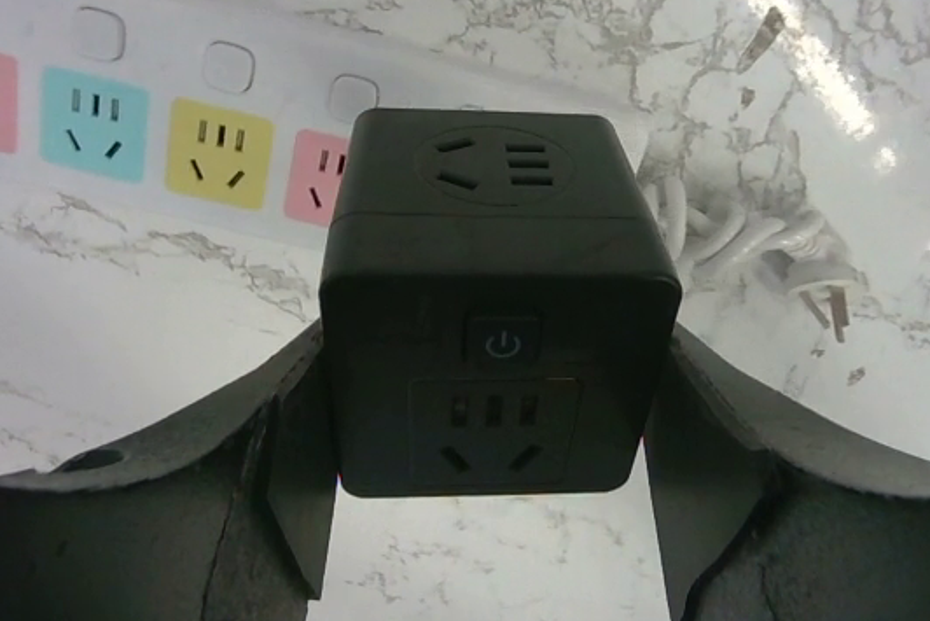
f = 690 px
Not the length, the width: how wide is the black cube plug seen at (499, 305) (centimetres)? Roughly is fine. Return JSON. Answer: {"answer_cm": 6}
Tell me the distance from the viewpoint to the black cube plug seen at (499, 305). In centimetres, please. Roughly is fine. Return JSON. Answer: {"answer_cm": 11}
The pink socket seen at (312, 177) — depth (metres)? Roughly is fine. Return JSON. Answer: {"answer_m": 0.24}
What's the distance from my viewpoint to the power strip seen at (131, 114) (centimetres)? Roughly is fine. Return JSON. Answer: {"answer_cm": 23}
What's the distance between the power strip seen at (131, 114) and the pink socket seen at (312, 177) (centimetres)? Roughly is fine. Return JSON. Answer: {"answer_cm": 6}
